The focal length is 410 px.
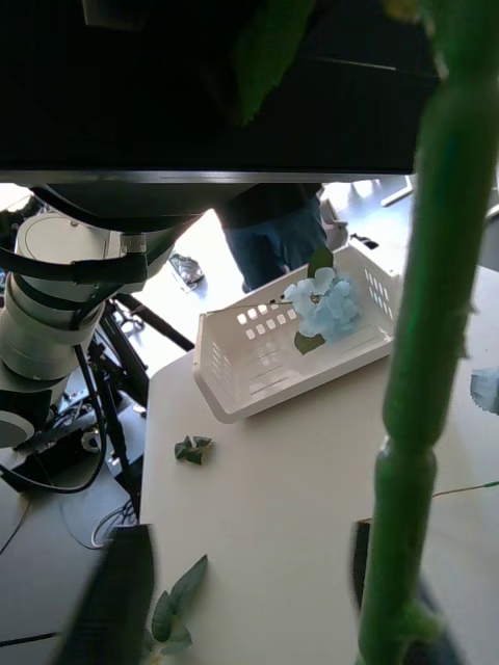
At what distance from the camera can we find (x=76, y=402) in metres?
2.66

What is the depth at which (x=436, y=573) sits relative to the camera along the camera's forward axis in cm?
38.4

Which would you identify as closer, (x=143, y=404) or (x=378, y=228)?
(x=143, y=404)

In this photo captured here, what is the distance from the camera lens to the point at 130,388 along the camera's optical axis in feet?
3.74

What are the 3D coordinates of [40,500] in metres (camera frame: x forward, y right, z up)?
(2.299, -1.158, -0.946)

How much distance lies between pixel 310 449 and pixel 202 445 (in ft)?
0.65

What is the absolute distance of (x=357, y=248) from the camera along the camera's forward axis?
0.78 m

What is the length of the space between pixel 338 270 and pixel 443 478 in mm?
486

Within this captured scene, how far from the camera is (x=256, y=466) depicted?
2.002 feet

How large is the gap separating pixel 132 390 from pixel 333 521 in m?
0.79

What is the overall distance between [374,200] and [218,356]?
3.50m

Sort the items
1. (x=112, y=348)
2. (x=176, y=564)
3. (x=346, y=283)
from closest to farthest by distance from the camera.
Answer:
(x=176, y=564), (x=346, y=283), (x=112, y=348)

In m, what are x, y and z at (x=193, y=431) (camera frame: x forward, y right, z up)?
(0.756, -0.093, -0.181)

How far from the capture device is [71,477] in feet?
7.81

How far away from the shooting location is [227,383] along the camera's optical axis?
758 millimetres

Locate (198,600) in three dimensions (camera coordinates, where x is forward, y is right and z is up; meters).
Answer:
(0.475, -0.054, -0.313)

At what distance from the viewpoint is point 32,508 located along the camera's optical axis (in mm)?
2262

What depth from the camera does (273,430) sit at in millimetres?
656

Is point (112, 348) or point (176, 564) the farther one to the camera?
point (112, 348)

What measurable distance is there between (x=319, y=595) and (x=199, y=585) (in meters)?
0.16

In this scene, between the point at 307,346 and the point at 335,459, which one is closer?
the point at 335,459

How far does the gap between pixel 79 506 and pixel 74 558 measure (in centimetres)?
32.6

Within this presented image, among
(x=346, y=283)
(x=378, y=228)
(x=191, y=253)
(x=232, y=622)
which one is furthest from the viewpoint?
(x=191, y=253)
